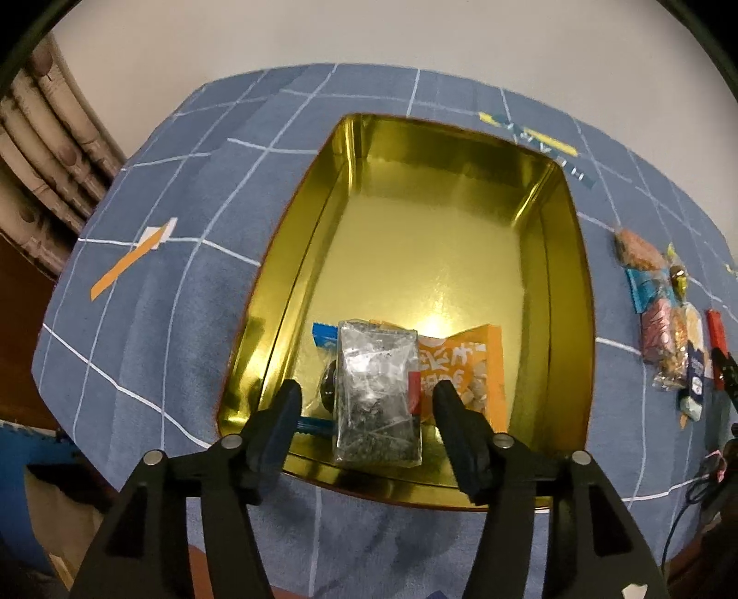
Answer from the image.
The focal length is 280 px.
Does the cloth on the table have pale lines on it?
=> Yes, it does.
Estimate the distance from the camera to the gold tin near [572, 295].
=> 0.143 m
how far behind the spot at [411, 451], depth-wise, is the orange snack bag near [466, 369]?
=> 0.026 m
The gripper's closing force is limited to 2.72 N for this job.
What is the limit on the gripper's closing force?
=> 2.72 N
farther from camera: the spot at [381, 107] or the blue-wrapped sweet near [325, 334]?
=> the spot at [381, 107]
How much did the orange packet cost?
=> The photo can't tell us its price.
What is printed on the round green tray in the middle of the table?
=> The tray is rectangular and gold, not round and green.
